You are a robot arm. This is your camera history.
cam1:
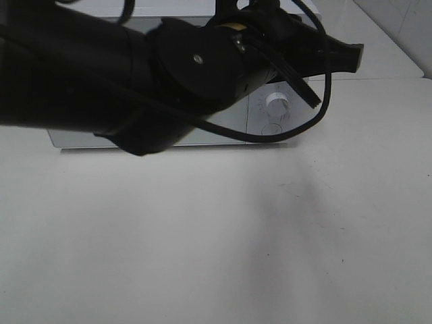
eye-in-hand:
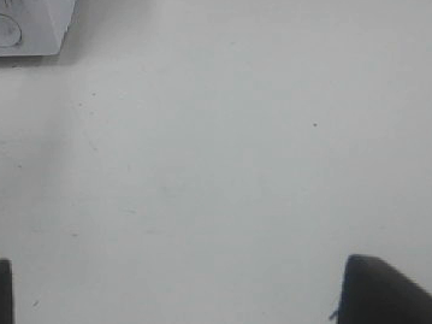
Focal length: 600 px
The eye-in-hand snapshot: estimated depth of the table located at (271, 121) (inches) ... 19
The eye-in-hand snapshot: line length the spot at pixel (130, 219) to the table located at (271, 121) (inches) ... 6
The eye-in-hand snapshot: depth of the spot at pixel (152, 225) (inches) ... 17
